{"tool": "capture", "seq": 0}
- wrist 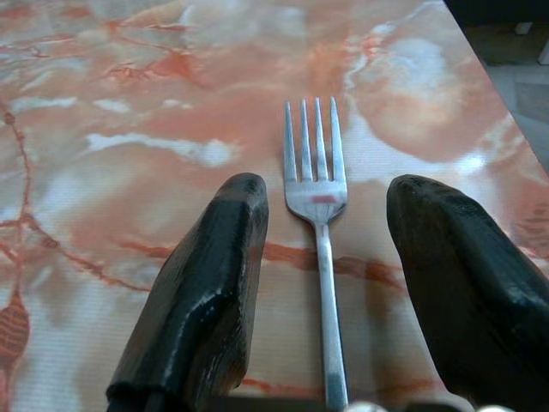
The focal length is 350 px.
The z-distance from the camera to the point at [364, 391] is 86 mm.
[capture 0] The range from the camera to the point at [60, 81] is 199 mm.
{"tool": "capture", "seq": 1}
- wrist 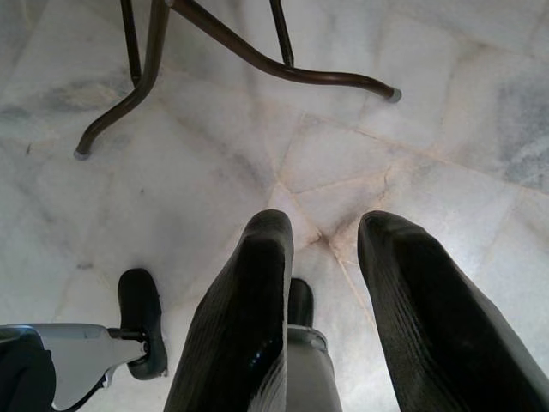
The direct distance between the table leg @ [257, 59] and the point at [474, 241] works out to 493 mm.
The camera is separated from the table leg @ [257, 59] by 477 mm.
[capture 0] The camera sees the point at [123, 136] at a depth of 161 mm.
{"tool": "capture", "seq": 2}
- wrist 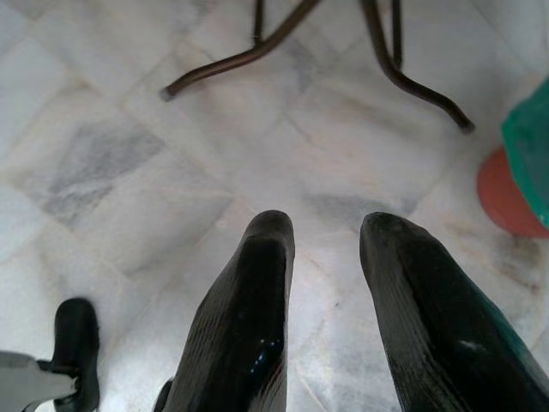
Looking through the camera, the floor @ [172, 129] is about 705 mm away.
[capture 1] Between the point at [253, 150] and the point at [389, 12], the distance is 397 mm.
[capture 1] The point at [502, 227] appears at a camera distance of 620 mm.
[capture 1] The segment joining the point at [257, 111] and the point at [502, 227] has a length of 510 mm.
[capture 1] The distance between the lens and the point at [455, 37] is 673 mm.
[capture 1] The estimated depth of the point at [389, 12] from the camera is 691 mm.
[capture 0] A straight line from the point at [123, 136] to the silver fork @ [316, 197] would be 98 mm long.
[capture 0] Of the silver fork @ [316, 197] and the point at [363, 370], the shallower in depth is the point at [363, 370].
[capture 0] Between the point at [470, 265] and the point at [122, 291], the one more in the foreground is the point at [470, 265].
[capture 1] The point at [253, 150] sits 674 mm from the camera.
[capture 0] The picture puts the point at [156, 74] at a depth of 195 mm.
